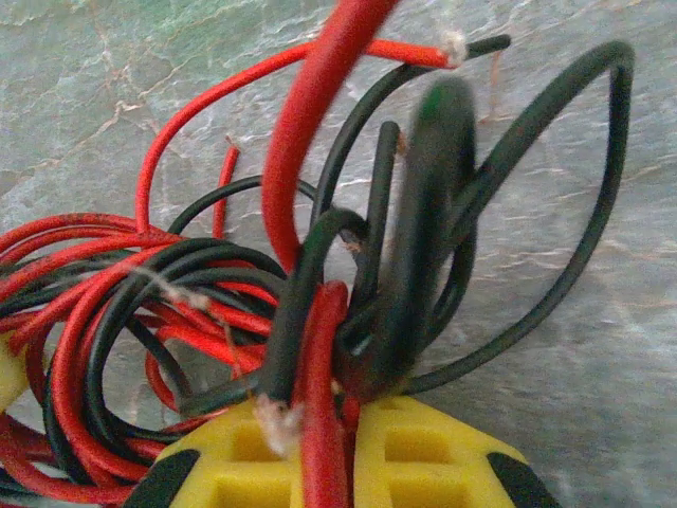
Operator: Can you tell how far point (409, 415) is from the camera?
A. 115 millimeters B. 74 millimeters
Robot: B
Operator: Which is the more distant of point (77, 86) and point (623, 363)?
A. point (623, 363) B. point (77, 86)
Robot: B
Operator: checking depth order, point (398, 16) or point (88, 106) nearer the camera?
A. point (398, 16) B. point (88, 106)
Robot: A
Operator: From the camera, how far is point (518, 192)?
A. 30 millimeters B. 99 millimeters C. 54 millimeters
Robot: B
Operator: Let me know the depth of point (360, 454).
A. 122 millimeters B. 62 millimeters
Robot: B
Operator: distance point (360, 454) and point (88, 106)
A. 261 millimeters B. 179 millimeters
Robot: B
